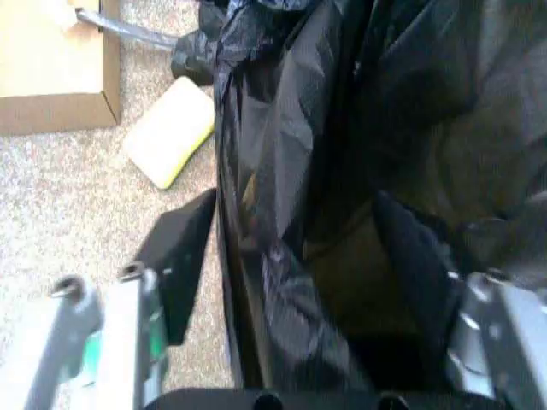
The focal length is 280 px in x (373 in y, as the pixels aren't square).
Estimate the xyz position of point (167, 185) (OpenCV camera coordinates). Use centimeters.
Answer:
(-13.4, -2.0, 35.6)

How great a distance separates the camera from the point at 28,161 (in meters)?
0.34

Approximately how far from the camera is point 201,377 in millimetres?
314

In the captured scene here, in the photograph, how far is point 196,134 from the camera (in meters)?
0.37

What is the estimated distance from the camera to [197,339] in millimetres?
325

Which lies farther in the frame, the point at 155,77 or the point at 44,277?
the point at 155,77

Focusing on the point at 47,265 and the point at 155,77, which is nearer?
the point at 47,265

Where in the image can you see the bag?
(342, 172)

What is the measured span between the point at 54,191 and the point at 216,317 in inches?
9.14

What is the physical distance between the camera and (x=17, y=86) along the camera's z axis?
1.017ft

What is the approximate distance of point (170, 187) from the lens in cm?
36.6

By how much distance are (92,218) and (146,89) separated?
155 mm

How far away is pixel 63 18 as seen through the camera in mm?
313

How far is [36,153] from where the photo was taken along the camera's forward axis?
34.8 centimetres

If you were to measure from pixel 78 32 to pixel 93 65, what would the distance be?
1.61 inches

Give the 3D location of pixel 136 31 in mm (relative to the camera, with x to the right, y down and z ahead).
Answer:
(-181, -176, 370)
